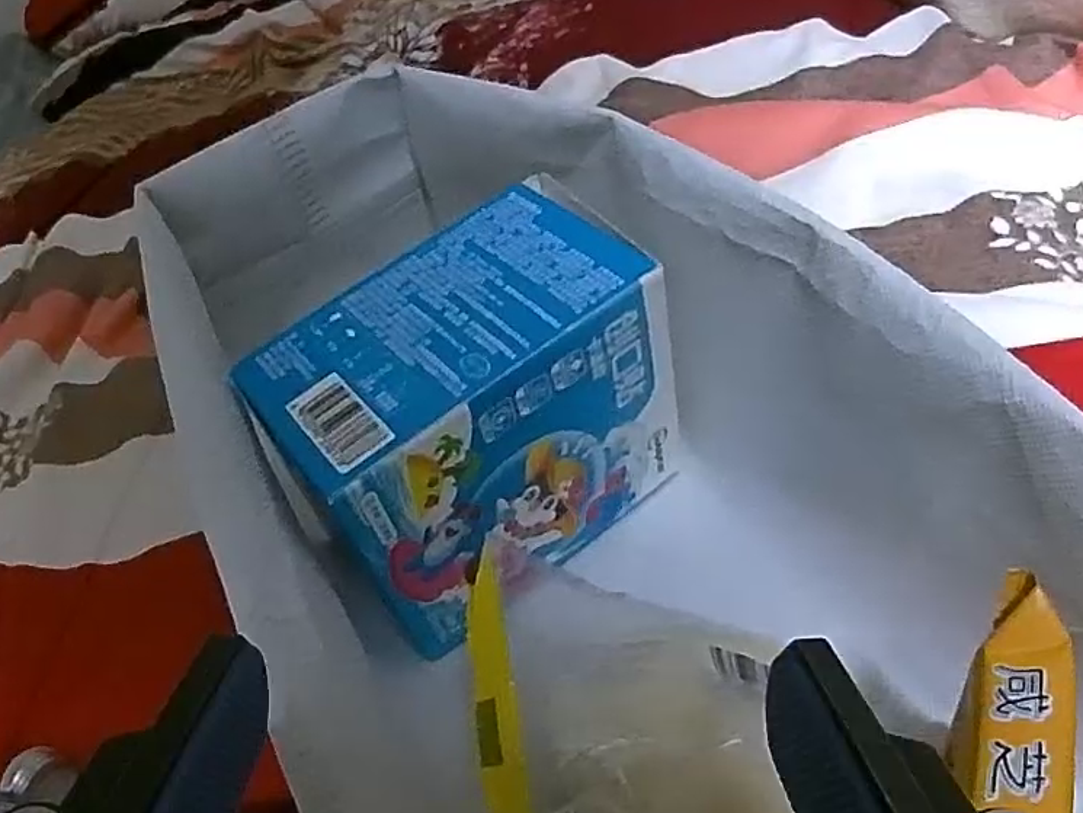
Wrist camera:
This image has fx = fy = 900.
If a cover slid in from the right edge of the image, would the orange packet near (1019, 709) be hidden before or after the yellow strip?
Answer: Before
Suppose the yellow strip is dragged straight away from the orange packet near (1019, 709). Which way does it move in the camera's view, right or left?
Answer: Left
